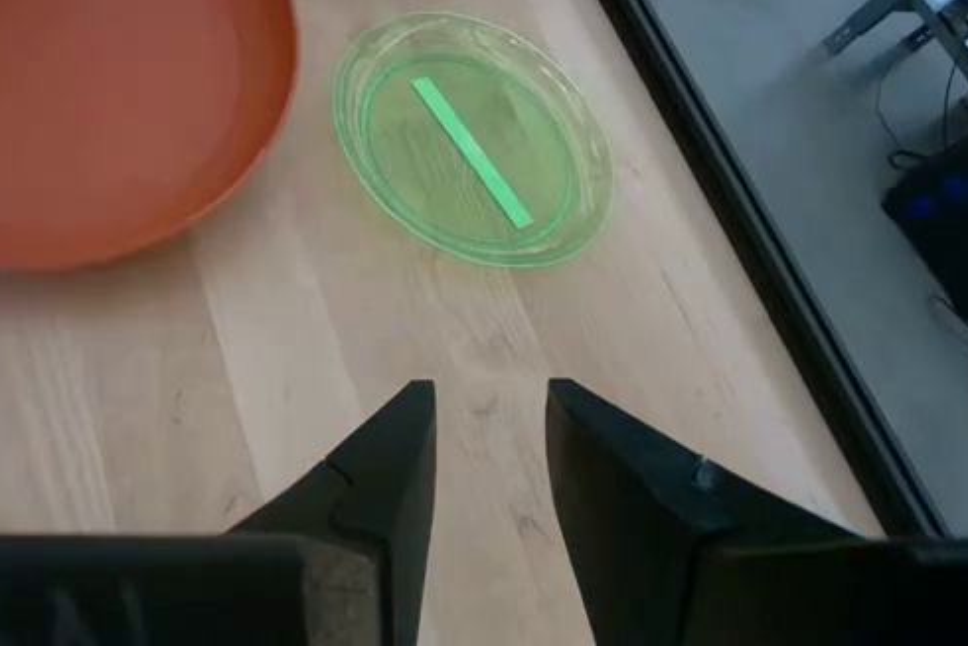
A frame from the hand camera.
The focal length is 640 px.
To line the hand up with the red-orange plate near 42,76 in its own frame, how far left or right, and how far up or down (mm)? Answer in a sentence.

In the gripper frame, pointing the fingers straight at the red-orange plate near 42,76 calls for a shift of 171 millimeters to the left and 49 millimeters up.

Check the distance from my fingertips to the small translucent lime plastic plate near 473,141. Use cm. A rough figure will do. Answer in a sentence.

From the fingertips, the distance to the small translucent lime plastic plate near 473,141 comes to 25 centimeters.

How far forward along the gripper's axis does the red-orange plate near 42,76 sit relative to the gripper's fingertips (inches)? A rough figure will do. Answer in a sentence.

Ignoring sideways offset, the red-orange plate near 42,76 is ahead of the fingertips along the gripper's pointing direction by 7 inches.

